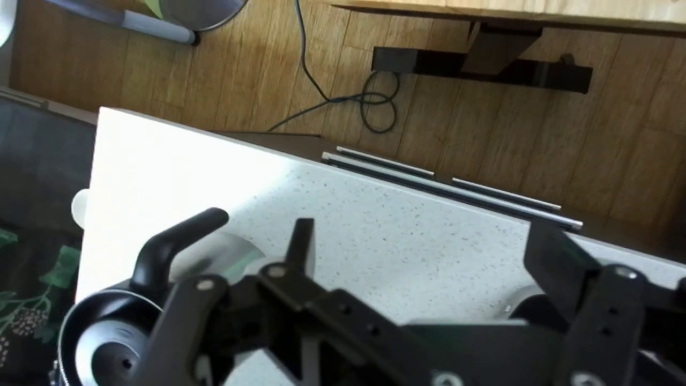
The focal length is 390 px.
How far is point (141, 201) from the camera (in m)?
0.504
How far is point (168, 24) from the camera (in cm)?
138.1
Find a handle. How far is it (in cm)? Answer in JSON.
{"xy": [177, 244], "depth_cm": 33.5}
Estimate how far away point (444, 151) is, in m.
1.308
